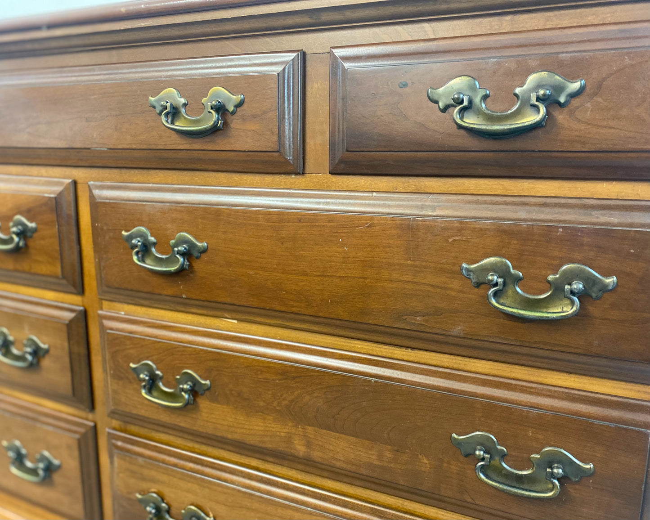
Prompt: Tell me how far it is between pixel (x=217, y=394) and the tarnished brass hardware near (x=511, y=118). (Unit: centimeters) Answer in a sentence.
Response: It's about 40.0 cm.

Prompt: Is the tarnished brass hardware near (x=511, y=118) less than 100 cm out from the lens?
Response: Yes

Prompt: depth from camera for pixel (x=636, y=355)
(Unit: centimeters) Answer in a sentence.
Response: Pixel (x=636, y=355) sits about 48.4 cm away.

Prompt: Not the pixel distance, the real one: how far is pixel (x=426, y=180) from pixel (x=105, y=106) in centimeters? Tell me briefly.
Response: Straight line: 35.0 cm.

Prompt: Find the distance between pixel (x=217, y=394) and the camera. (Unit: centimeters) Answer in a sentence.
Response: It's 62.9 cm away.

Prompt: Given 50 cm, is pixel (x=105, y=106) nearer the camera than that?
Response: No

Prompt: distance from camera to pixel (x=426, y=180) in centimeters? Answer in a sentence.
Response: I'd say 52.6 cm.

